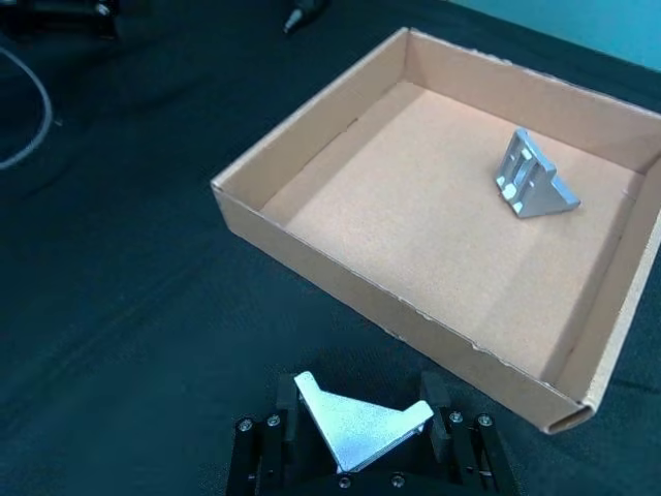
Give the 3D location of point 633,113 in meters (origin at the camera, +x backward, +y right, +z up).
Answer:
(-0.252, 0.190, 0.085)

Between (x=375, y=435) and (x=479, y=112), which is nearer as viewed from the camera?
(x=375, y=435)

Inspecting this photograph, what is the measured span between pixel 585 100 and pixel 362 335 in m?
0.214

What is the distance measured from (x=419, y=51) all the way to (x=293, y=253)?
201 mm

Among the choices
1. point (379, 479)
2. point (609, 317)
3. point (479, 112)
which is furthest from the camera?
point (479, 112)

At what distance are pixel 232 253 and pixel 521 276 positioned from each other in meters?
0.164

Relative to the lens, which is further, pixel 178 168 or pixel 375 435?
pixel 178 168

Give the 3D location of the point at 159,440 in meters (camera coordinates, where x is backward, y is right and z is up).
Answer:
(-0.182, -0.076, -0.086)

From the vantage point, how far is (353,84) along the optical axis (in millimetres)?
281

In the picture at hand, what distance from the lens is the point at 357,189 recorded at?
264 millimetres

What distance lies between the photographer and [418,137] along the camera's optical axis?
0.292 meters

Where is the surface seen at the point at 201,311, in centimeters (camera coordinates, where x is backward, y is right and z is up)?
(-21.8, -6.8, -3.4)

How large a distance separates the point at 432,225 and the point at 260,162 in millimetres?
109

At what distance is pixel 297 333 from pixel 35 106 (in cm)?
28.9

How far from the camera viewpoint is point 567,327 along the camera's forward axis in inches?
8.23

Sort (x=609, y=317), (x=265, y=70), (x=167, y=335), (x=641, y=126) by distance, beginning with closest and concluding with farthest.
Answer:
(x=609, y=317) → (x=167, y=335) → (x=641, y=126) → (x=265, y=70)

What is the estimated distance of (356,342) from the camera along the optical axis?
0.207 m

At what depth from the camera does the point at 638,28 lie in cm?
35.0

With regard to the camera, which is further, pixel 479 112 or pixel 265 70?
pixel 265 70

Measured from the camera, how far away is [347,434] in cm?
14.1

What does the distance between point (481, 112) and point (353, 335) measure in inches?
8.17

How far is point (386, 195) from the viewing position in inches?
10.27

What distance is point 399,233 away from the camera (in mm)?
244
